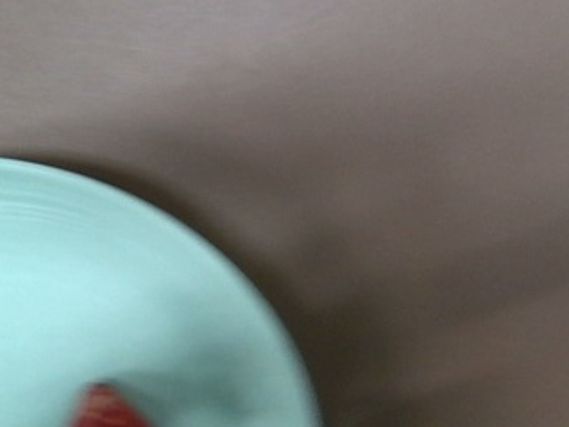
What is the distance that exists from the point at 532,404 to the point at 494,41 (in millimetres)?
125

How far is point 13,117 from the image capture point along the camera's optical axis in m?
0.215

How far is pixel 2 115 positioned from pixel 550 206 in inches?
6.88

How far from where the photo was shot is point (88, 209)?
0.207 meters

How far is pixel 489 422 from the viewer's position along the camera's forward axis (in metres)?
0.239

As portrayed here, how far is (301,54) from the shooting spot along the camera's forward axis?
0.214 metres

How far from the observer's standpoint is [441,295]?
230mm

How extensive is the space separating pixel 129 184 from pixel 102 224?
0.016 meters

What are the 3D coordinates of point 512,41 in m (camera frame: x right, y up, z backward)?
(0.071, 0.053, -0.215)

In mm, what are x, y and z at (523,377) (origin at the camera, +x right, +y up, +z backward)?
(84, -58, -236)

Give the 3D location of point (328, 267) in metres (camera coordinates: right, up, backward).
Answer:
(0.014, -0.018, -0.227)

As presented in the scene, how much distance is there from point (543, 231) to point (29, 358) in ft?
0.568

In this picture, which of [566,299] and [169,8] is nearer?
[169,8]

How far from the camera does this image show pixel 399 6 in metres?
0.212

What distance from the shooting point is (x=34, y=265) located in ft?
0.718

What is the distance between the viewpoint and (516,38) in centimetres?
21.5

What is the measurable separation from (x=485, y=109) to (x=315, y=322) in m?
0.088

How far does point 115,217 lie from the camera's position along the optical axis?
206 mm

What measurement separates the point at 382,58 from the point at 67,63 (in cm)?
9.5
